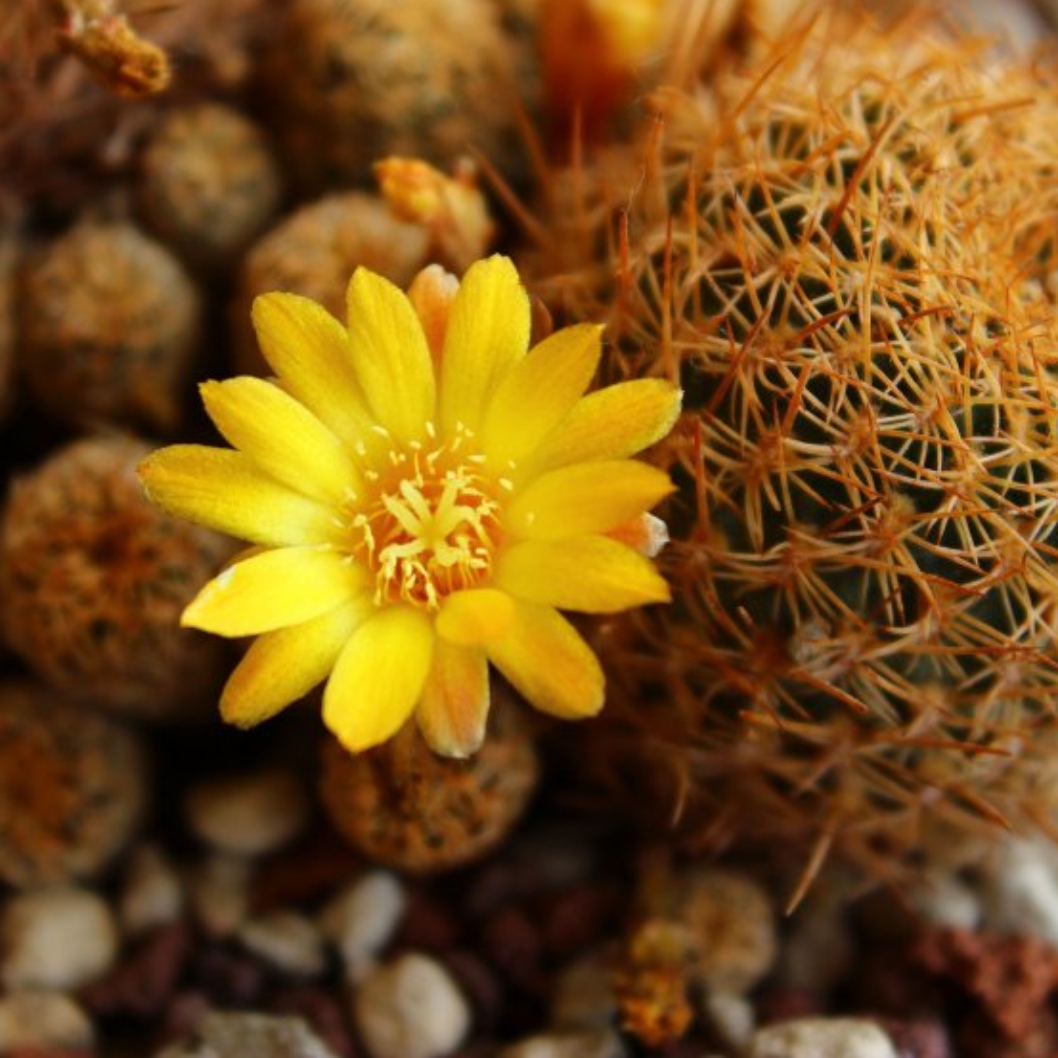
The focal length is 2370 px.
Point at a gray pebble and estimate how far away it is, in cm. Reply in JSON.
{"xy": [364, 919], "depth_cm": 15.4}
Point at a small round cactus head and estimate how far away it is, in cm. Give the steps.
Position in the image: (106, 584)
Endpoints: (50, 458), (167, 718)
Span in pixels = √((167 - 50)² + (718 - 458)²) = 285 px
True span ≈ 1.8 cm
Distance from the camera = focal length × true span / span in pixels = 2370 × 1.8 / 285 = 15.0 cm
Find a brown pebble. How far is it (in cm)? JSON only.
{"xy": [997, 978], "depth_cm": 14.9}
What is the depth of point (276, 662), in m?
0.129
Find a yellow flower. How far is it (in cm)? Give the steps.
Position in the image: (419, 506)
Endpoints: (190, 624), (668, 383)
Span in pixels = √((668 - 190)² + (624 - 383)²) = 535 px
True span ≈ 3.0 cm
Distance from the camera = focal length × true span / span in pixels = 2370 × 3.0 / 535 = 13.3 cm
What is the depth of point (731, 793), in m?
0.150
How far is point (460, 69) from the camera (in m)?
0.164
